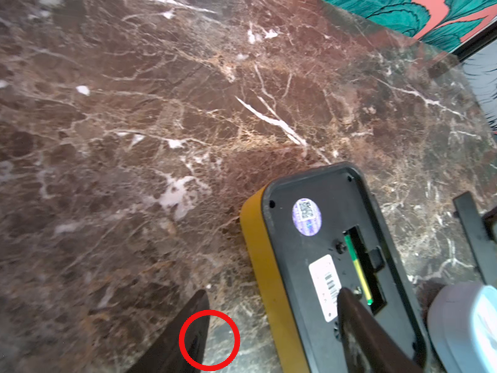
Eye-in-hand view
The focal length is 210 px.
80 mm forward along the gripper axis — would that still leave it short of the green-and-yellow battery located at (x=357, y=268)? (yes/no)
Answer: no
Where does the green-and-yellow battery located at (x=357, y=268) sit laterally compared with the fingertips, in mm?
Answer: right: 61 mm
